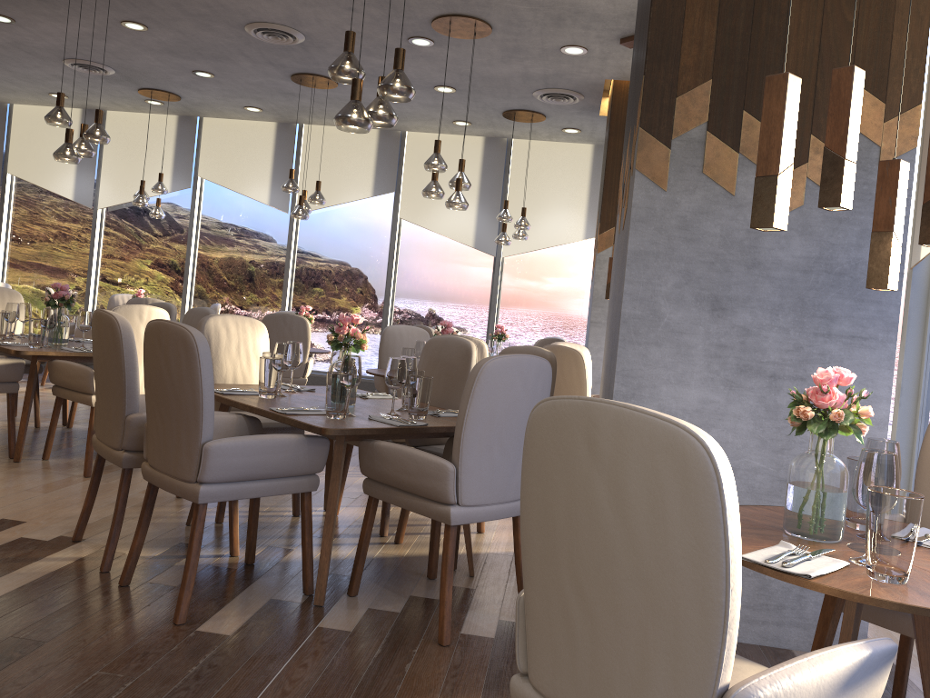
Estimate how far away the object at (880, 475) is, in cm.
173.5
